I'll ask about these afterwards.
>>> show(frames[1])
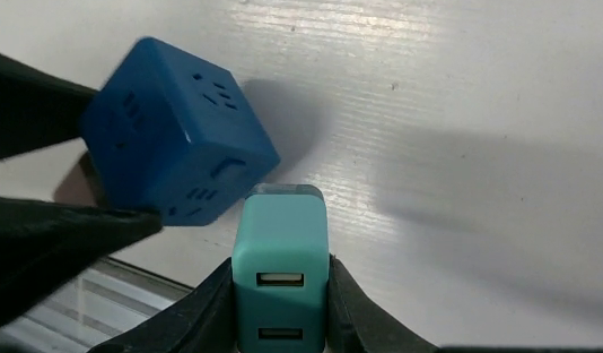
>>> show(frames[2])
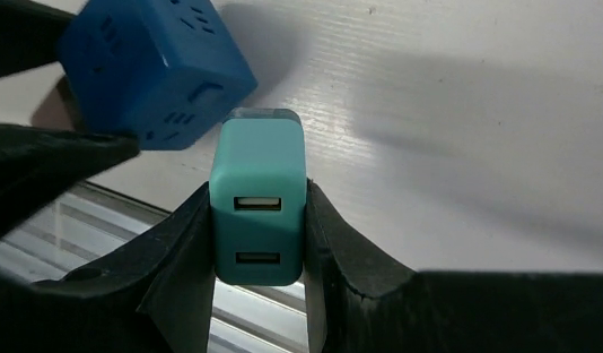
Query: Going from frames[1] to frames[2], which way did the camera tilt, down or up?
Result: down
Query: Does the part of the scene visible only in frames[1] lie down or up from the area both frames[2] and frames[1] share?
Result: up
